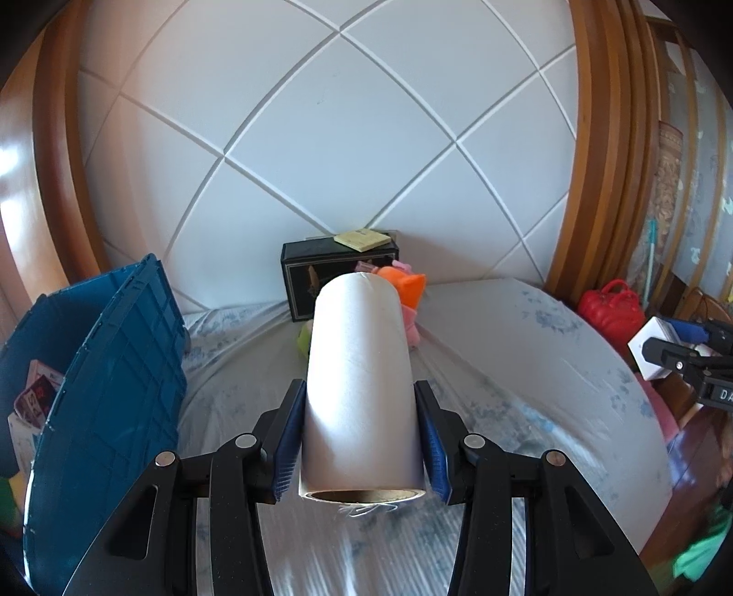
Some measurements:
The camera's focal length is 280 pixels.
Q1. how far is point 415,126 from the white roll seen at 362,381 in real life
Use cm. Round it. Spell it out.
A1. seventy-two centimetres

Q2. Let me know the depth of the white roll seen at 362,381. Use cm. Round it. Spell it out.
A2. ten centimetres

Q3. Which is farther out, point 531,278 or point 177,211?
A3. point 531,278

Q4. How far away does point 493,215 sit from the point where this was shot (cm)? Round it. Spell it out.
A4. seventy-nine centimetres

Q5. Estimate depth: point 348,267. Use cm. Round it. Spell it out.
A5. sixty-six centimetres

Q6. From where the camera stands, is point 296,543 or point 415,126 closer?
A6. point 296,543

Q7. Point 493,215 and point 165,127: distance (cm)? Round it. Spell it out.
A7. ninety-eight centimetres

